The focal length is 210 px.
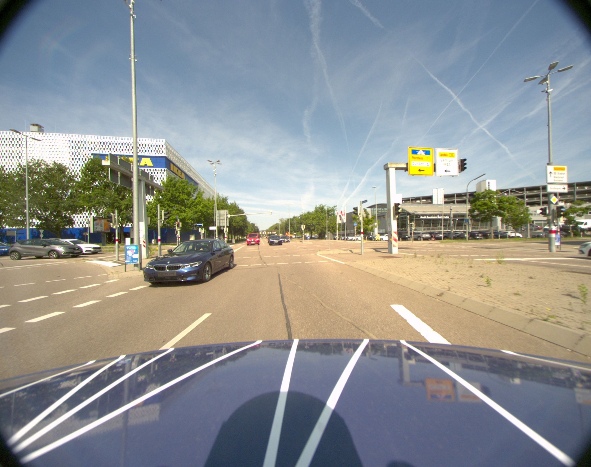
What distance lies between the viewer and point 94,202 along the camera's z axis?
41691 millimetres

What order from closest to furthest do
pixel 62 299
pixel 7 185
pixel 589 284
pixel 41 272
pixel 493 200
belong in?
pixel 589 284 → pixel 62 299 → pixel 41 272 → pixel 493 200 → pixel 7 185

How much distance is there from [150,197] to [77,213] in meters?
44.2

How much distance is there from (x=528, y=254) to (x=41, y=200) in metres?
67.4

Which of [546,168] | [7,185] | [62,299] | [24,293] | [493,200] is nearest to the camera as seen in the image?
[62,299]

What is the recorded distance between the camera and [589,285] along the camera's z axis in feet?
16.1

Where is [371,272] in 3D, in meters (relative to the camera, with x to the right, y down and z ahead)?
(2.75, 1.33, 7.61)

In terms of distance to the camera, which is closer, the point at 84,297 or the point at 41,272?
the point at 84,297

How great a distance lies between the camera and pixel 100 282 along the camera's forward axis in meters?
8.12

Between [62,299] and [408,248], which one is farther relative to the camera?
[408,248]

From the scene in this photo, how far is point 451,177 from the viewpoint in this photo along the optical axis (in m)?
13.6

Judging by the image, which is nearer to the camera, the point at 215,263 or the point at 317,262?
the point at 215,263

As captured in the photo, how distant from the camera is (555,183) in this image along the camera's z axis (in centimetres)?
1450

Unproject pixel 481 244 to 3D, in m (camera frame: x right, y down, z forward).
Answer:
(23.31, 1.06, 26.14)

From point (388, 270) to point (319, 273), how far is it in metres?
2.65

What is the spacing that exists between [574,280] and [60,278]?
1799 cm

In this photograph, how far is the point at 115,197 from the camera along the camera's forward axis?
40.3 m

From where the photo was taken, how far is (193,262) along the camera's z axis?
6.62 meters

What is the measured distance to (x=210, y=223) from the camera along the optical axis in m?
52.4

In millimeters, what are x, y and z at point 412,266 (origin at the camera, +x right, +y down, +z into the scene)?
(4674, 1220, 8350)

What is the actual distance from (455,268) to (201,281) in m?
8.78

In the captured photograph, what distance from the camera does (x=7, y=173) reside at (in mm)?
42696

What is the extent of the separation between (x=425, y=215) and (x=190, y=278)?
60.4 metres
